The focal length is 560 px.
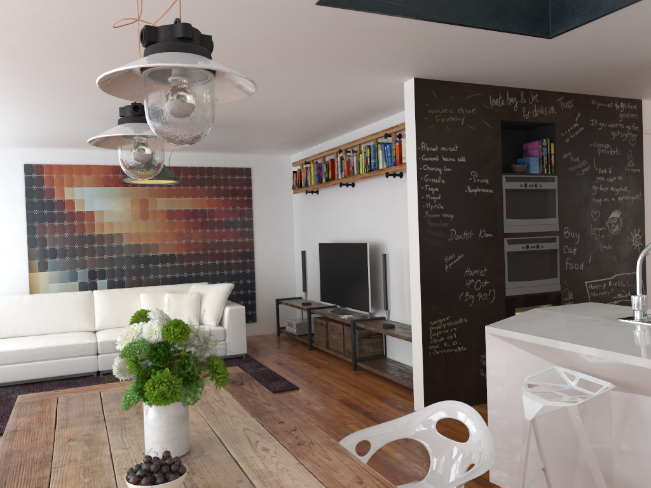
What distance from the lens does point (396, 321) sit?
5569 millimetres

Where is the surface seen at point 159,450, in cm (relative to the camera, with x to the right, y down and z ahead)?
(-48, 60, 164)

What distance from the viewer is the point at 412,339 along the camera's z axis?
4.32 m

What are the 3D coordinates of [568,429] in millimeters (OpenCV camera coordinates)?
(1101, 844, 2558)

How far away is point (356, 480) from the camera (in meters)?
1.47

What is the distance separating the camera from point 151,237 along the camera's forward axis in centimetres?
723

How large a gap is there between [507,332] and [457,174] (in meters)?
1.82

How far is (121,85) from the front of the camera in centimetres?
139

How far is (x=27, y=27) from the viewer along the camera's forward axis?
9.61ft

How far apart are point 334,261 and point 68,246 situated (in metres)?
3.25

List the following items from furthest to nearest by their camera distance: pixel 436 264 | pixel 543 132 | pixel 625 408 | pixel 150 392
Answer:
pixel 543 132, pixel 436 264, pixel 625 408, pixel 150 392

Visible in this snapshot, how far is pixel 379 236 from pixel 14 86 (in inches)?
136

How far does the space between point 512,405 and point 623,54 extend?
251 centimetres

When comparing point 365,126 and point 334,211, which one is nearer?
point 365,126

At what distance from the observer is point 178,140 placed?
4.37 feet

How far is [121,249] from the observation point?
708 centimetres

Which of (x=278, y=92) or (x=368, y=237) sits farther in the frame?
(x=368, y=237)

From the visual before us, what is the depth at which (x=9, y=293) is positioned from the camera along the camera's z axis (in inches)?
259

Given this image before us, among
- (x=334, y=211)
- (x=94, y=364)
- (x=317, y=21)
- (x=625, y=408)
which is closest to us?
(x=625, y=408)

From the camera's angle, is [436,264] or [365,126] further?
[365,126]

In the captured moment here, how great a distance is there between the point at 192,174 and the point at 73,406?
18.1ft

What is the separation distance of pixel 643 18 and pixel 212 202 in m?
5.56

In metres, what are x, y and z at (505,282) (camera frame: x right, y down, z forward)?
(1.44, 0.31, 4.51)
